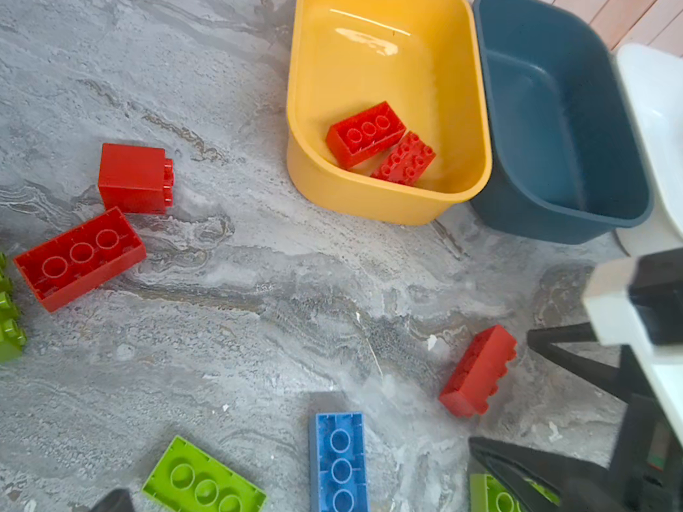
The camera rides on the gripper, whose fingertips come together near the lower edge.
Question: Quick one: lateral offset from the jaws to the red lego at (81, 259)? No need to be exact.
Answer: Looks like 17 centimetres left.

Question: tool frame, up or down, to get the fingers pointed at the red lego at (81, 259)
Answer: Move down.

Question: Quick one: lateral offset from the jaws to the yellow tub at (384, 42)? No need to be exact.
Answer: Looks like 4 centimetres right.

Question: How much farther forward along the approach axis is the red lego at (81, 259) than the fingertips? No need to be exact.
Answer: 18 centimetres along the approach axis.

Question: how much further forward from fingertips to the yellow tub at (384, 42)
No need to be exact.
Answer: Approx. 43 centimetres.

